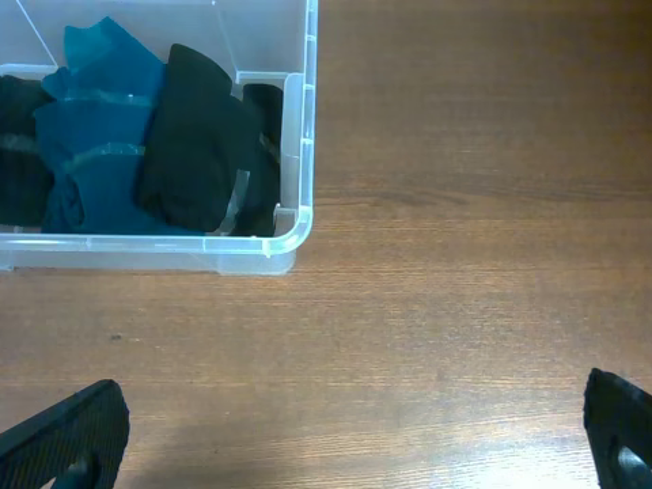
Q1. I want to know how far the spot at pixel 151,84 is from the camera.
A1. 16.8 in

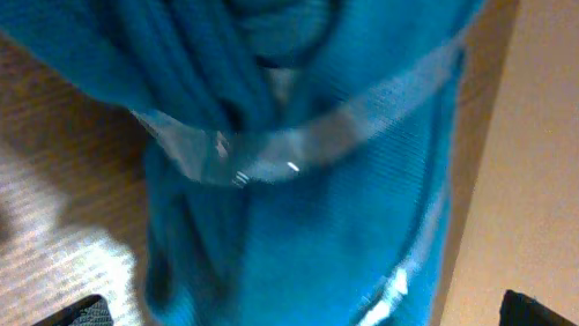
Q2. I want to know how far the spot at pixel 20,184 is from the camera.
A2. 3.7 in

